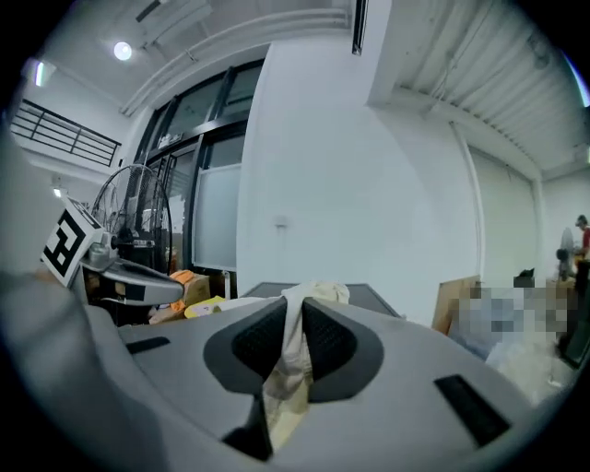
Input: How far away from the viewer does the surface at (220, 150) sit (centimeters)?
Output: 162.1 centimeters from the camera.
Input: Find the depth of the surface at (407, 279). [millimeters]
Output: Its depth is about 857 millimeters.
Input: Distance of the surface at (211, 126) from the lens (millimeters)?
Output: Somewhere near 1496 millimeters.
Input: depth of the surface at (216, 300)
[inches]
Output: Roughly 38.6 inches.
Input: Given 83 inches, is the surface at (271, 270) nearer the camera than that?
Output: yes
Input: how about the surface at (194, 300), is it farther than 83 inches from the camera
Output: no
